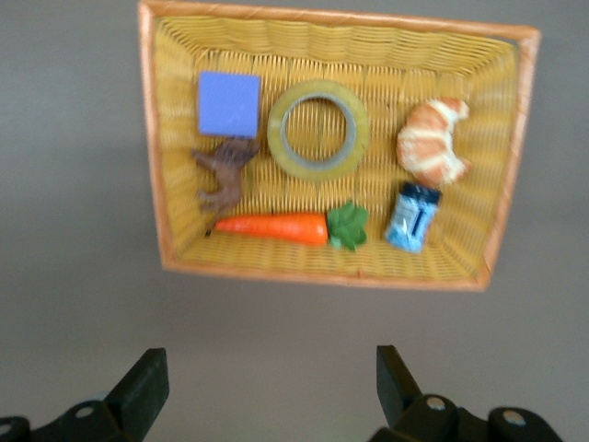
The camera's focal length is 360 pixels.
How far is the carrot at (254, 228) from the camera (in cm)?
44.9
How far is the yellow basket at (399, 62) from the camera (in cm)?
38.3
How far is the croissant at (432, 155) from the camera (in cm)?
40.7
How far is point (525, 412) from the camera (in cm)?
9.6
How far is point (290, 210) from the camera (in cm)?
46.1
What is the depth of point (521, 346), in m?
0.513
